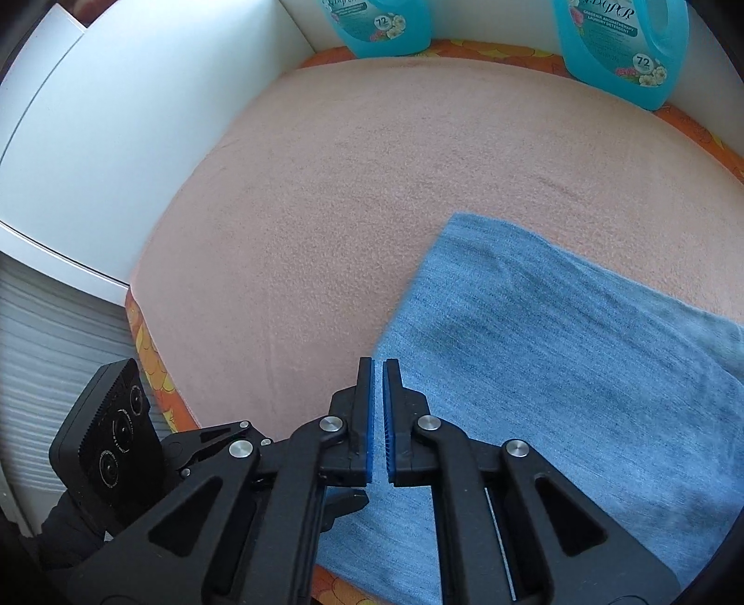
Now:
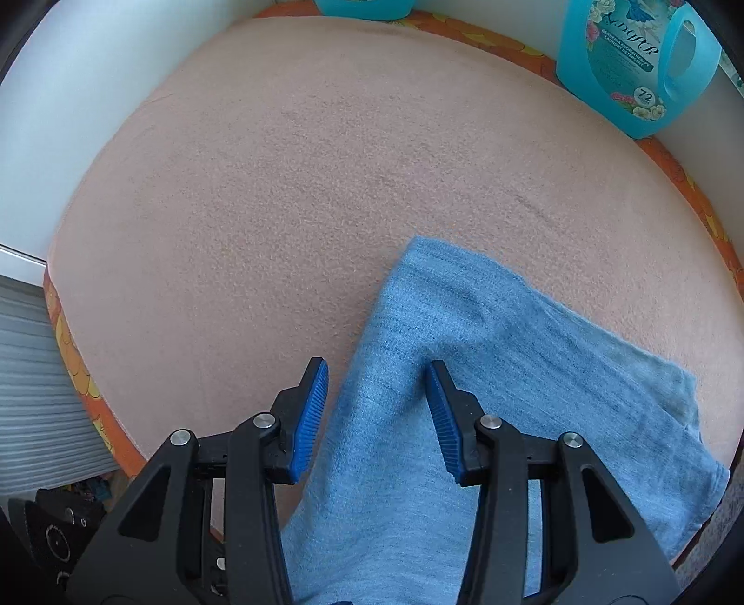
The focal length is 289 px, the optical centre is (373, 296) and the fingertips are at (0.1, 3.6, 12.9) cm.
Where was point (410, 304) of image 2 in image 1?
[442, 265]
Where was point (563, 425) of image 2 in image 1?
[612, 383]
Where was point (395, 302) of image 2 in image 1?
[430, 265]
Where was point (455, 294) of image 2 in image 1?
[477, 253]
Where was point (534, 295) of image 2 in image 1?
[556, 251]
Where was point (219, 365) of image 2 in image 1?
[289, 348]
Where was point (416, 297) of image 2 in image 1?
[448, 259]
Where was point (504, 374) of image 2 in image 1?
[543, 330]
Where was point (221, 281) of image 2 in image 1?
[292, 278]
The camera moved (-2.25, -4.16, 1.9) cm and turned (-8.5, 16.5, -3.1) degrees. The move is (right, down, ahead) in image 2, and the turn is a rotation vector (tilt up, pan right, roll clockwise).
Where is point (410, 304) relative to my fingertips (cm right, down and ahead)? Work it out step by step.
In image 1: (442, 265)
Lens distortion: small
With the camera's turn undone = (442, 265) rotated by (8.5, -16.5, 3.1) degrees = (361, 223)
Disparity in y = 223 - 304 = -81 px
Pixels from centre = 223 - 296 = -73 px
Depth = (focal length · move down - pixels from centre · move ahead) / disparity = (289 · (-4.16) - (-73) · 1.9) / (-81) = (-1202.24 - (-138.7)) / (-81) = -1063.54 / (-81) = 13.1 cm
Right of the camera = (x - centre x) · depth / focal length = (410 - 373) · 13.1 / 289 = 1.7 cm
Down from the camera = (y - centre y) · depth / focal length = (304 - 296) · 13.1 / 289 = 0.4 cm
Offset = (right, down, depth) - fingertips = (1.7, 0.4, 13.1) - (0.1, 3.6, 12.9) = (1.6, -3.2, 0.2) cm
Between the fingers? no
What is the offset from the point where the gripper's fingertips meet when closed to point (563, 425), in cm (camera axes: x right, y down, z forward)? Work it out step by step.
In image 1: (612, 383)
Lens distortion: too large to triangulate
Estimated depth ≈ 13.3 cm
Right of the camera ≈ 11.5 cm
Down from the camera ≈ 7.8 cm
Offset = (right, down, depth) - fingertips = (11.5, 7.8, 13.3) - (0.1, 3.6, 12.9) = (11.4, 4.2, 0.4) cm
Between the fingers? no
